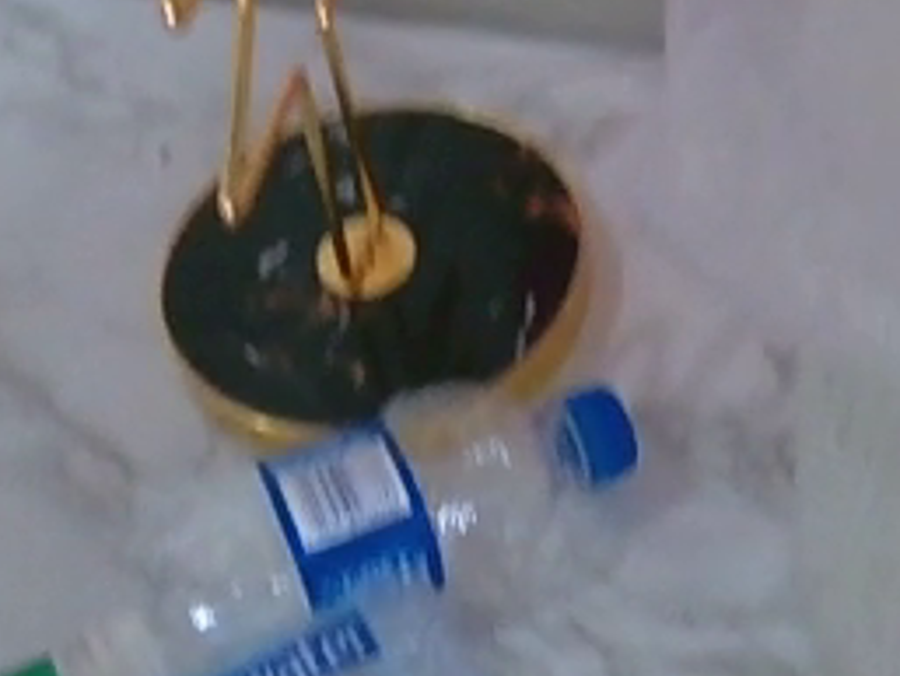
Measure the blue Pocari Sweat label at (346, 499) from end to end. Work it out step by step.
True size ~ 4.6 cm
Edges: (324, 441), (378, 585)
Size in pixels = sqrt((378 - 324)**2 + (585 - 441)**2) = 154 px
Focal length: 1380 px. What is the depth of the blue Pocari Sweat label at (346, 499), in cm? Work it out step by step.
Depth = focal length * true size / size in pixels = 1380 * 4.6 / 154 = 41.2 cm
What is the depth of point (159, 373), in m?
0.51
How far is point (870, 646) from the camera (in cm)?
34.1
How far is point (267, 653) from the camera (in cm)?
37.7
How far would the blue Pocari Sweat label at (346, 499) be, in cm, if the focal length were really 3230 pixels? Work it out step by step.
Depth = focal length * true size / size in pixels = 3230 * 4.6 / 154 = 96.5 cm
